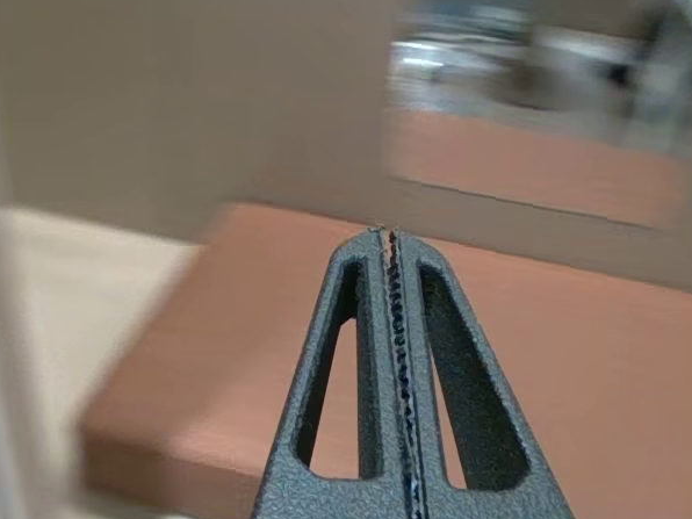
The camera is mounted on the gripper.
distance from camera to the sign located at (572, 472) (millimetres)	Can't see any sign
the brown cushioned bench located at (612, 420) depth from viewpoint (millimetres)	713
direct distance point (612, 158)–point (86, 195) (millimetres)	694
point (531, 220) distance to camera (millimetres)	930
